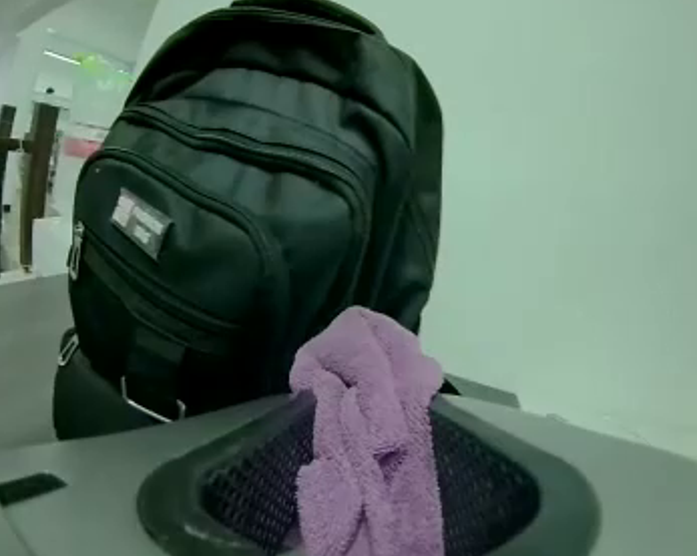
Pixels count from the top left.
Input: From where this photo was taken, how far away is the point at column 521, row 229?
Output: 63 cm
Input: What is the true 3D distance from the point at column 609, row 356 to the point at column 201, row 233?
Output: 88 cm
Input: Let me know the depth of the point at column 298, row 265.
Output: 15 cm
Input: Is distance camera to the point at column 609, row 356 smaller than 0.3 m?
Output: no
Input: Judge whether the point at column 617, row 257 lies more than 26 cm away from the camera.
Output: yes
